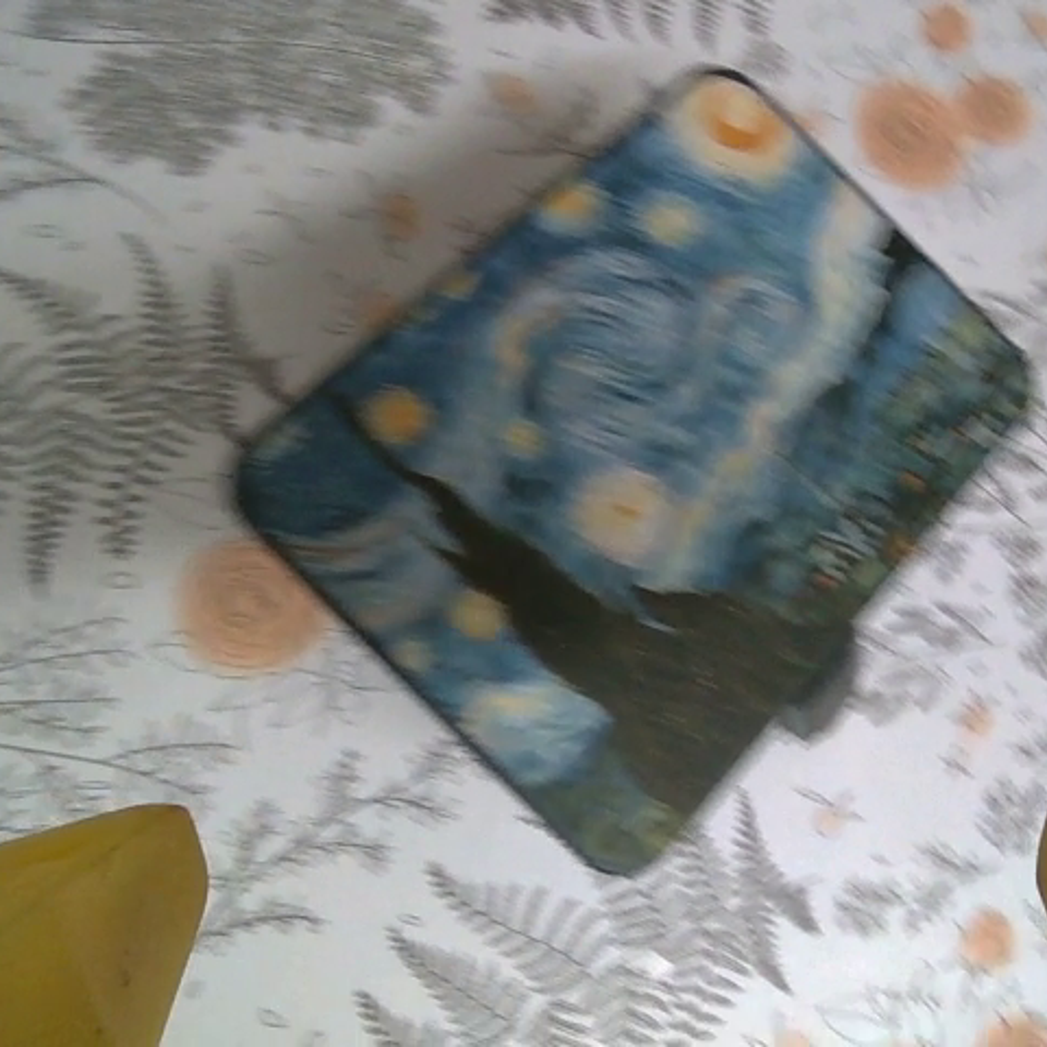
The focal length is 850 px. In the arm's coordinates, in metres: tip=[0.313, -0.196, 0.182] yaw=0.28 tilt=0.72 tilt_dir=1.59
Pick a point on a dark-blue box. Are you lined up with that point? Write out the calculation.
Dark-blue box: pixel (644, 459)
Where the gripper would land, going straight down: (527, 786)
Error right in the image ≈ 0.027 m
Error up in the image ≈ 0.073 m
Image right, in the arm's axes = (cos(yaw), sin(yaw)) = (cos(0.28), sin(0.28)) = (0.961, 0.276)
Image up, in the arm's axes = (-sin(yaw), cos(yaw)) = (-0.276, 0.961)
Move = error right · image right + error up · image up = 0.027 · (0.961, 0.276) + 0.073 · (-0.276, 0.961) = (0.006, 0.078) m
Goal = tip + move = (0.313, -0.196) + (0.006, 0.078) = (0.319, -0.118) m
Distance to move = √(0.006² + 0.078²) = 0.078 m
Lined up (within 0.02 m)? 0.078 ≥ 0.02, so no
